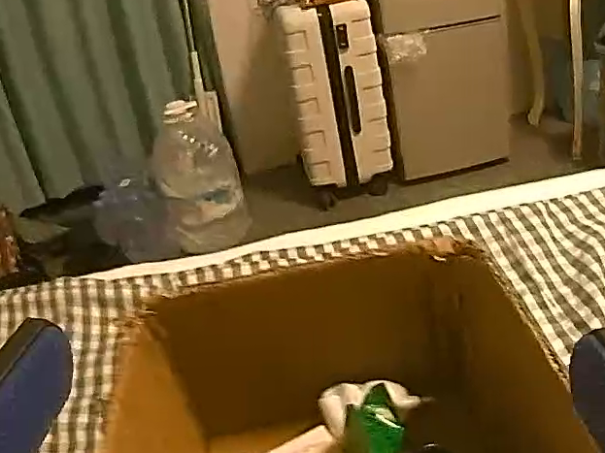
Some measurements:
Pushing the white ribbed suitcase at (x=332, y=51) to the brown cardboard box at (x=224, y=367) moves it, in depth from the camera, closer
The photo shows the brown cardboard box at (x=224, y=367), relative to the white ribbed suitcase at (x=332, y=51), on the left.
Considering only the image's vertical axis, the way the brown cardboard box at (x=224, y=367) lies from the white ribbed suitcase at (x=332, y=51) is down.
